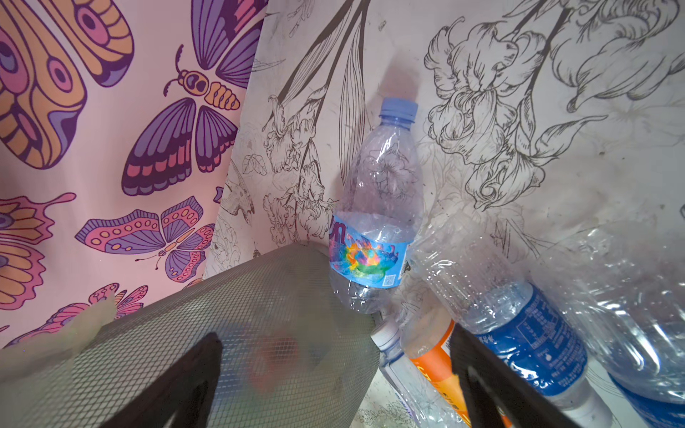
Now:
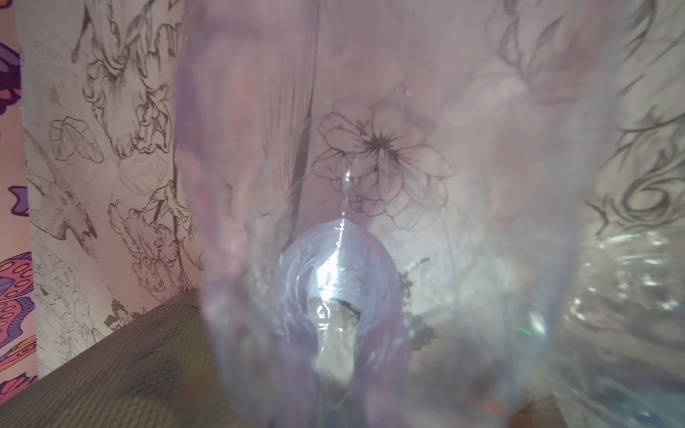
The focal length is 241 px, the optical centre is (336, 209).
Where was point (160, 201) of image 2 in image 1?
[290, 194]
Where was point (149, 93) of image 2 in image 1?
[293, 145]
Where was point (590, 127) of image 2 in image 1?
[463, 163]
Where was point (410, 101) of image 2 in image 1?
[398, 151]
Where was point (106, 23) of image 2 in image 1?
[280, 117]
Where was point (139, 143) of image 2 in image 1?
[285, 166]
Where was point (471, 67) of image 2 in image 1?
[419, 140]
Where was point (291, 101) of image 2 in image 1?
[353, 150]
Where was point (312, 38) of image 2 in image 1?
[362, 127]
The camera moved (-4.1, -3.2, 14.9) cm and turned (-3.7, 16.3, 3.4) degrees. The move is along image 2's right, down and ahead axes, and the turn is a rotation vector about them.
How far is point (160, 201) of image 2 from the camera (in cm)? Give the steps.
In image 1: (290, 194)
Lens distortion: small
Without the rotation = (290, 194) rotated by (3.7, -16.3, -3.4) degrees = (211, 181)
Parallax in x = 211 - 160 = 51 px
Pixels from centre = 211 - 336 = -125 px
Depth = (focal length * move right - pixels from centre * move ahead) / parallax = (241 * (-4.1) - (-125) * 14.9) / 51 = (-988.1 - (-1862.5)) / 51 = 874.4 / 51 = 17.1 cm
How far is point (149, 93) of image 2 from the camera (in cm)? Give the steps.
In image 1: (293, 145)
Lens distortion: small, but non-square pixels can throw off triangulation
Depth by eye ~ 14.4 cm
